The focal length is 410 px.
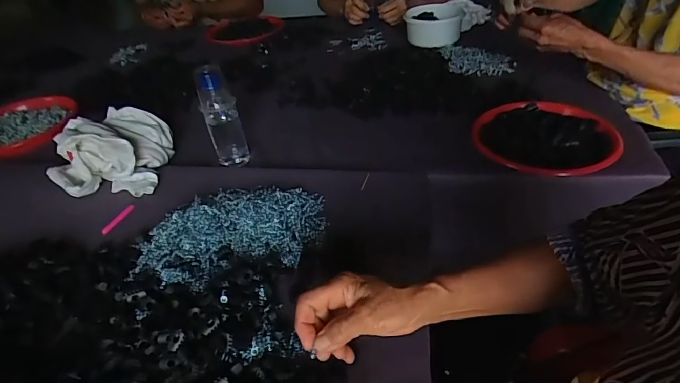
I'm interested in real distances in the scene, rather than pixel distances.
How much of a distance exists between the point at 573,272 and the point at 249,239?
388mm

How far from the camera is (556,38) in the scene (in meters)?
0.753

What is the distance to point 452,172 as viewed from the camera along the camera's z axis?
0.690 meters

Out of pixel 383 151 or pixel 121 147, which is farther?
pixel 383 151

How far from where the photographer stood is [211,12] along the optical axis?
1.490m

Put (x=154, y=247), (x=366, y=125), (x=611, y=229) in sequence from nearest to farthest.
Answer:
(x=611, y=229), (x=154, y=247), (x=366, y=125)

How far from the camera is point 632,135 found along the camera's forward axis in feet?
2.336

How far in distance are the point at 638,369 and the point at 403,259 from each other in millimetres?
327

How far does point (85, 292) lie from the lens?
1.707 ft

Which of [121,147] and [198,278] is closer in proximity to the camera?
[198,278]

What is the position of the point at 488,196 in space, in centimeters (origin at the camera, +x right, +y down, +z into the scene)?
(24.9, 0.9, 67.9)

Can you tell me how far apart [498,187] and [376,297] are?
405 mm

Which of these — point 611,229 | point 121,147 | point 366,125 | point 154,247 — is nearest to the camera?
point 611,229

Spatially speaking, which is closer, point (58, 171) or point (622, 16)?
point (58, 171)

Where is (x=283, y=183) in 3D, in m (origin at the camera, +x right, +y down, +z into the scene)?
(-0.097, -0.014, 0.693)

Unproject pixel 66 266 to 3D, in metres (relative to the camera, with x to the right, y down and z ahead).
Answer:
(-0.367, 0.100, 0.544)

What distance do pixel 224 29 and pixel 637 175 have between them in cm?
145.3

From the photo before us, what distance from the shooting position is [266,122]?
881 millimetres

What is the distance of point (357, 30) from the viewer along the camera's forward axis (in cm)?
127.2

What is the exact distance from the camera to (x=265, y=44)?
124.6 cm

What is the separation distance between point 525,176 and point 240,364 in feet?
1.681

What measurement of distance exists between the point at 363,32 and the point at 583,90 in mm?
667

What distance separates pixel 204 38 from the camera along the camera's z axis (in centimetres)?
127.6
